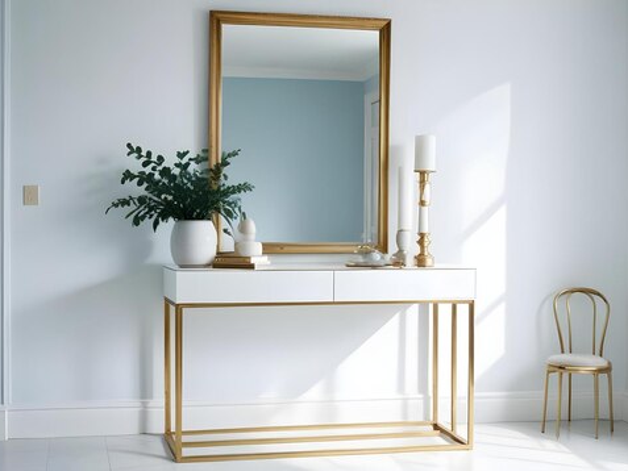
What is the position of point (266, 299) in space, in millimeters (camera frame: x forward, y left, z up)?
(4032, 210, -283)

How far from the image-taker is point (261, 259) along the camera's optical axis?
4.20 meters

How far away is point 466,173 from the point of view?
15.7ft

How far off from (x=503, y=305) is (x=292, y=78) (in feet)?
5.38

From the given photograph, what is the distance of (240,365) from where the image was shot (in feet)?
15.0

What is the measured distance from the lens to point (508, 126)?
4.84 metres

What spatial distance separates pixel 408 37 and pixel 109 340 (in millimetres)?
2159

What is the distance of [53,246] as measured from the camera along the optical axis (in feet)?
14.5

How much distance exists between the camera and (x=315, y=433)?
449 centimetres

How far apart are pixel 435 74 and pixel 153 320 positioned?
1.92 m

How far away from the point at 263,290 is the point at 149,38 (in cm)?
141

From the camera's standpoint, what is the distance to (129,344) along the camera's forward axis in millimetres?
4505

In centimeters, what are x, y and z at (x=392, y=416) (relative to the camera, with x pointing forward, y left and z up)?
(471, -41, -94)

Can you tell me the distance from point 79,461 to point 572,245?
9.04 ft

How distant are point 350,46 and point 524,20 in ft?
3.21

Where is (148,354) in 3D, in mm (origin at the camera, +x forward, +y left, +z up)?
(4520, 821, -590)

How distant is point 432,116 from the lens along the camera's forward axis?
4732 millimetres

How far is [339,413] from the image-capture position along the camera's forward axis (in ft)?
15.2
